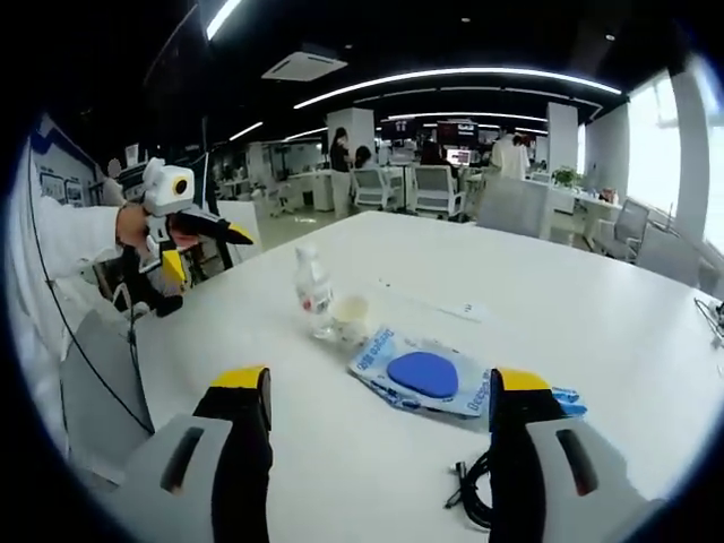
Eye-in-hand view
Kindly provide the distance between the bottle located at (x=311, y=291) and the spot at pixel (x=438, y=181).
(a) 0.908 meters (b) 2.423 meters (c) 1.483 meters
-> b
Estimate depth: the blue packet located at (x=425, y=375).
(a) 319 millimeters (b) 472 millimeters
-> a
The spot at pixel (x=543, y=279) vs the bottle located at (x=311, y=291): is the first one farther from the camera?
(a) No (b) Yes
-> b
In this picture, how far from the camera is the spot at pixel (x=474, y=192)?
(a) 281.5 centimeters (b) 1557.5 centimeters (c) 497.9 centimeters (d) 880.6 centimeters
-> a
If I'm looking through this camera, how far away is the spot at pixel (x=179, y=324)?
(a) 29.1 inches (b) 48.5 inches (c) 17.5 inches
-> c
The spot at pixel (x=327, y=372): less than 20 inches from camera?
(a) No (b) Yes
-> b
